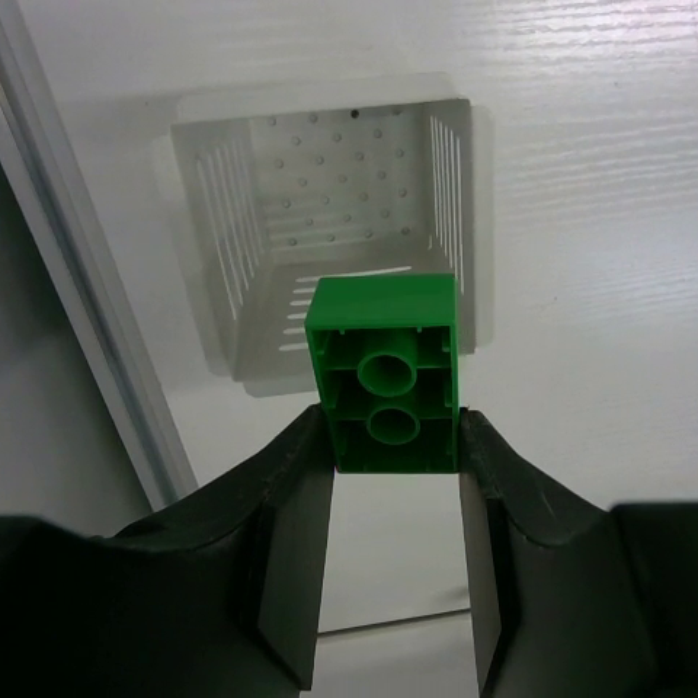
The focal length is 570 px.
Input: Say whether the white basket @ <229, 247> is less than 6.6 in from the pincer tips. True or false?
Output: true
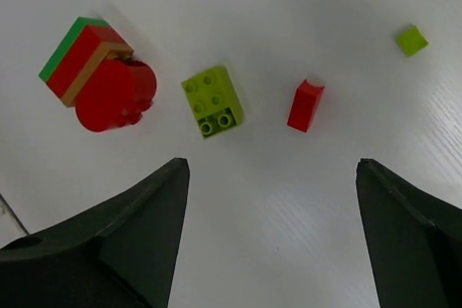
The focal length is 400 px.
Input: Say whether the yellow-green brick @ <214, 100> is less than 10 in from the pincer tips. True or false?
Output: true
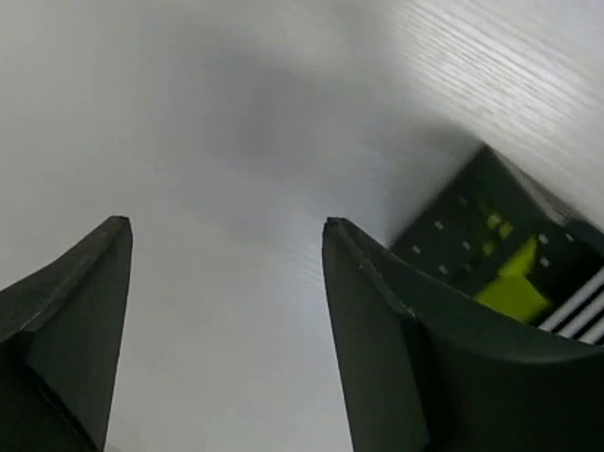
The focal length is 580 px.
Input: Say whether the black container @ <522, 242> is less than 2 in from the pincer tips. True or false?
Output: false
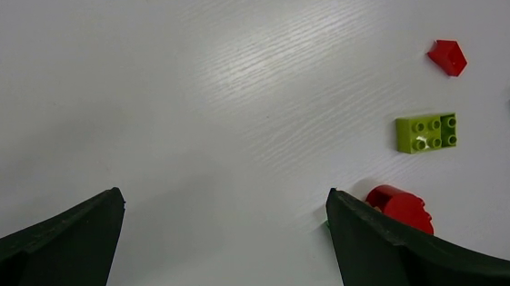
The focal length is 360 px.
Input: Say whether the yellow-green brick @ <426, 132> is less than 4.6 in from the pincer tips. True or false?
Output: false
